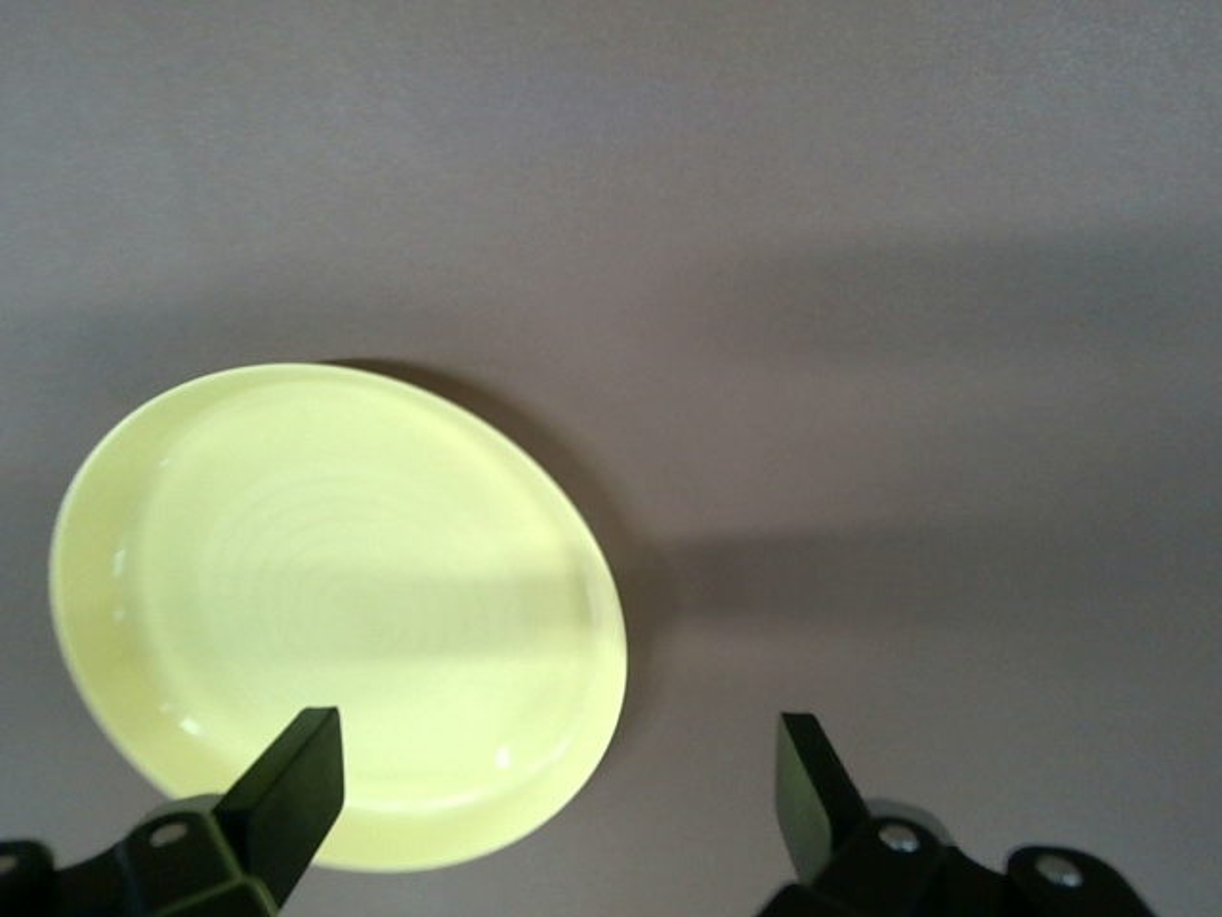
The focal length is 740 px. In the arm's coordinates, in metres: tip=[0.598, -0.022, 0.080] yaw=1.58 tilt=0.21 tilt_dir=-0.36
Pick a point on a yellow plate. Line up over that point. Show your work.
Yellow plate: pixel (291, 535)
Going straight down, the gripper lands at: (595, 587)
Error right in the image: about -0.100 m
Error up in the image: about 0.011 m
Image right, in the arm's axes = (cos(yaw), sin(yaw)) = (cos(1.58), sin(1.58)) = (-0.009, 1.000)
Image up, in the arm's axes = (-sin(yaw), cos(yaw)) = (-1.000, -0.009)
Move = error right * image right + error up * image up = -0.100 * (-0.009, 1.000) + 0.011 * (-1.000, -0.009) = (-0.010, -0.100) m
Target = tip + move = (0.598, -0.022) + (-0.010, -0.100) = (0.588, -0.122) m
Distance to move = sqrt((-0.010)^2 + (-0.100)^2) = 0.100 m
Lined up before the move (within 0.02 m)? 0.100 >= 0.02, so no
